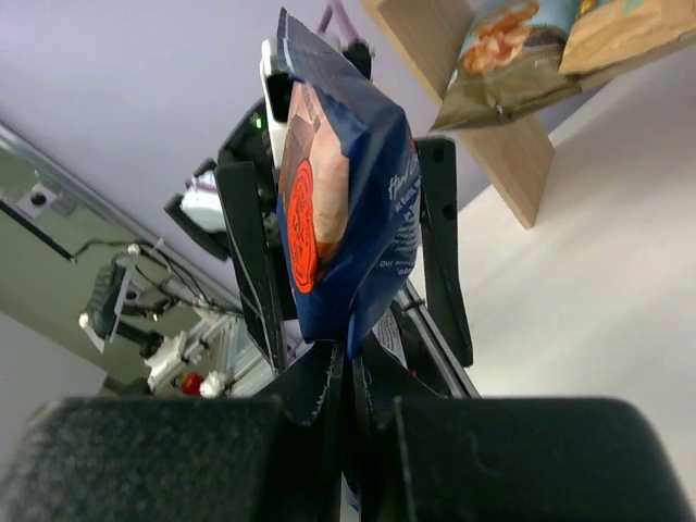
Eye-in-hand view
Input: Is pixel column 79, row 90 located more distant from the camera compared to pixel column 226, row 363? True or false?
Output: False
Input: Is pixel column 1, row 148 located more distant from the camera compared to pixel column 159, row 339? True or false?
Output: False
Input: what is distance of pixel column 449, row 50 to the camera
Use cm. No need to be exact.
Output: 60 centimeters
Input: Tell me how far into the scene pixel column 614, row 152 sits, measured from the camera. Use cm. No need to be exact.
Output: 68 centimeters
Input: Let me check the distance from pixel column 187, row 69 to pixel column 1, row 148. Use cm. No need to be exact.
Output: 36 centimeters
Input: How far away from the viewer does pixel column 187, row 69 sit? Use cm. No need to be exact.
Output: 73 centimeters
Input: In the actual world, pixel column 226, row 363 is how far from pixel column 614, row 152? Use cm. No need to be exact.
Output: 106 centimeters
